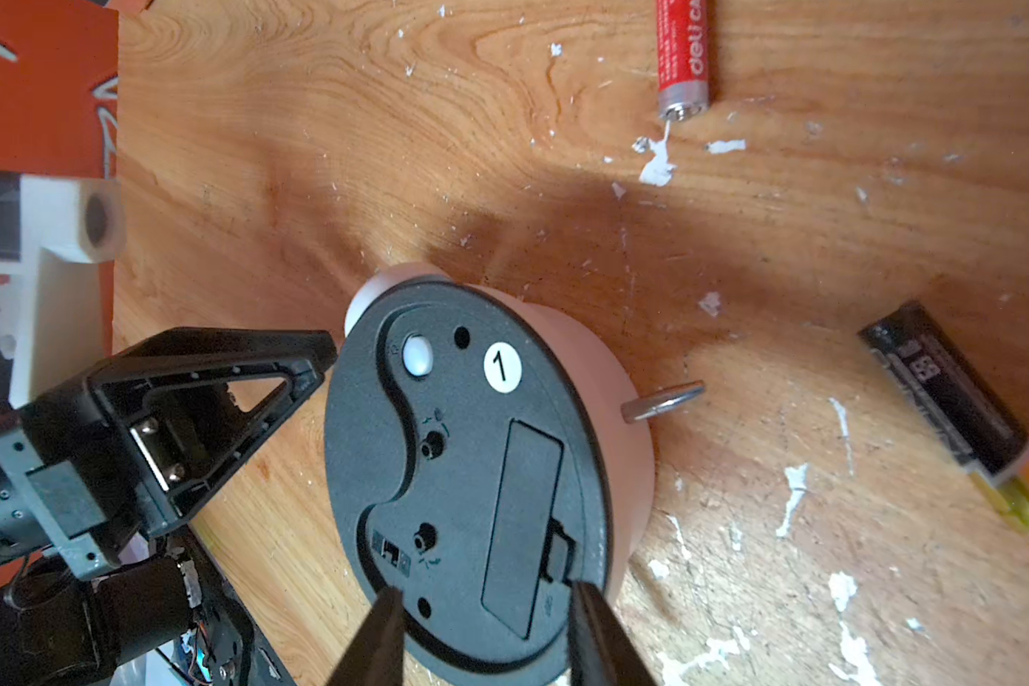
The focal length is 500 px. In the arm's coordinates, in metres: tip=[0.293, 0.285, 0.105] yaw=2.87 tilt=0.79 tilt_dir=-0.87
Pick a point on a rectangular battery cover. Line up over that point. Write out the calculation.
Rectangular battery cover: at (522, 520)
Where the gripper would land: (589, 542)
Error right in the image ≈ -0.021 m
Error up in the image ≈ -0.001 m
Image right, in the arm's axes = (cos(yaw), sin(yaw)) = (cos(2.87), sin(2.87)) = (-0.963, 0.268)
Image up, in the arm's axes = (-sin(yaw), cos(yaw)) = (-0.268, -0.963)
Move = error right × image right + error up × image up = -0.021 × (-0.963, 0.268) + (-0.001) × (-0.268, -0.963) = (0.020, -0.005) m
Goal = tip + move = (0.293, 0.285) + (0.020, -0.005) = (0.313, 0.280) m
Length of the move = √(0.020² + (-0.005)²) = 0.021 m
Lined up before the move (within 0.02 m)? 0.021 ≥ 0.02, so no
